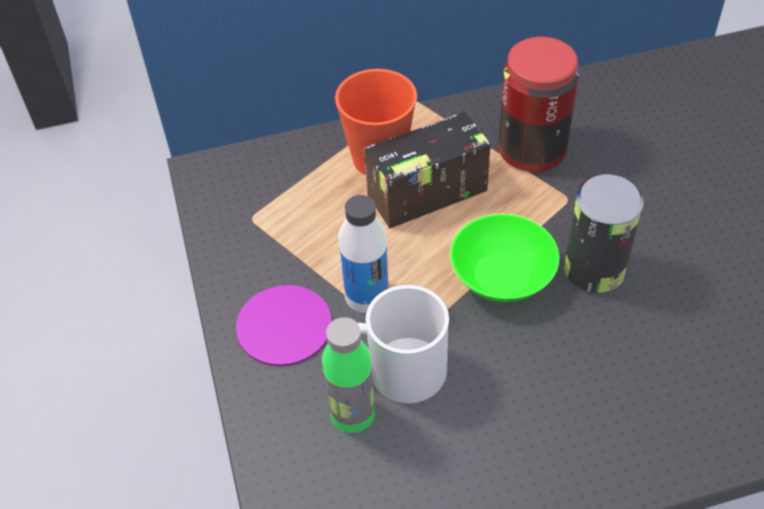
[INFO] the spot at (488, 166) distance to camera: 1128 millimeters
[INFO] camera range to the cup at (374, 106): 1183 millimeters
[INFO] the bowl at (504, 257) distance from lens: 1095 millimeters
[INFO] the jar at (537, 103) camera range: 1087 millimeters
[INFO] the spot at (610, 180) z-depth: 1001 millimeters
